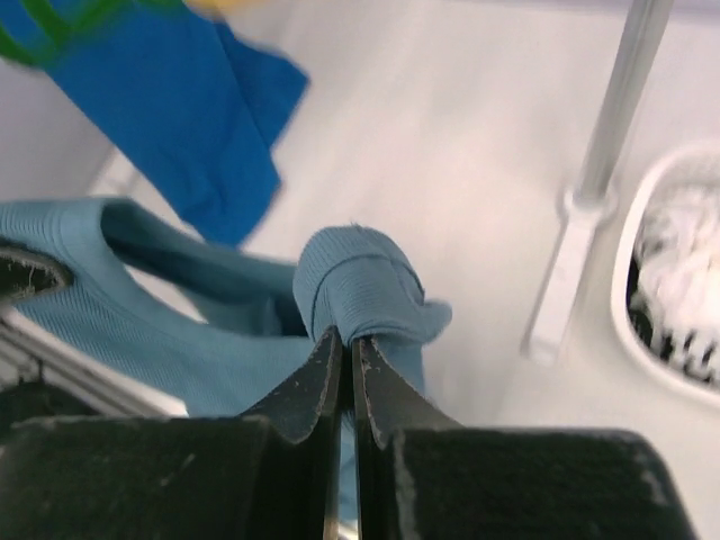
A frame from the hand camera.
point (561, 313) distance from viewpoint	44.7 cm
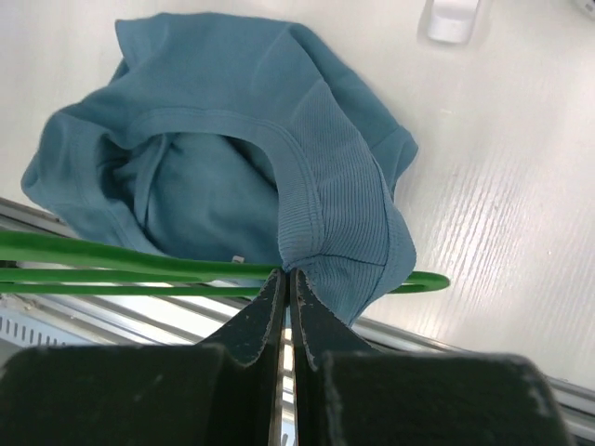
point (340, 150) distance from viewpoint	19.9 cm
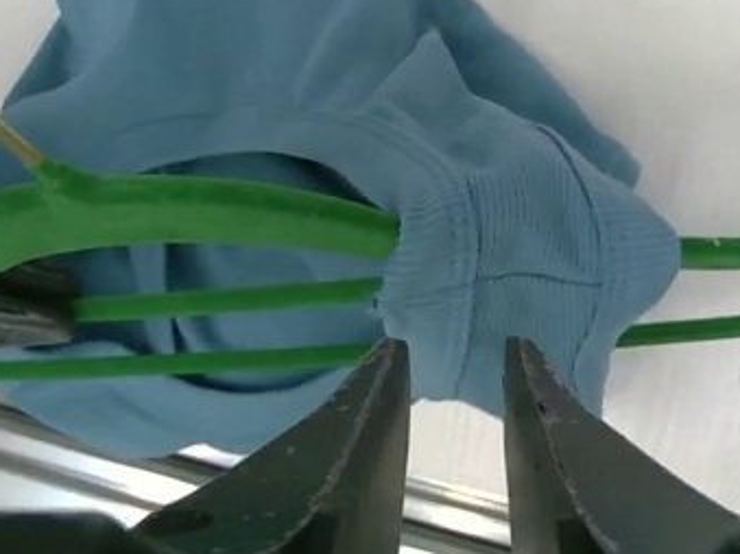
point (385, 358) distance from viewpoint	13.1 cm
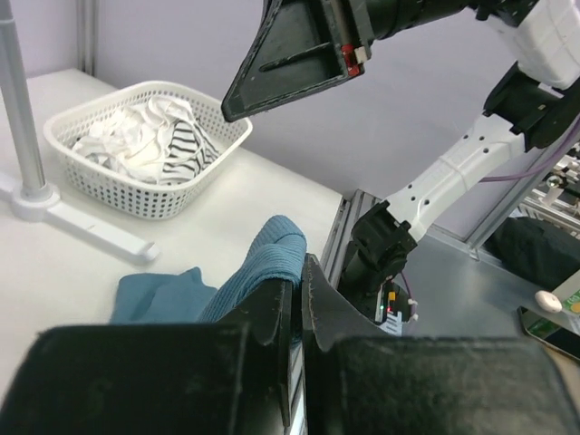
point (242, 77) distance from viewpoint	22.6 cm
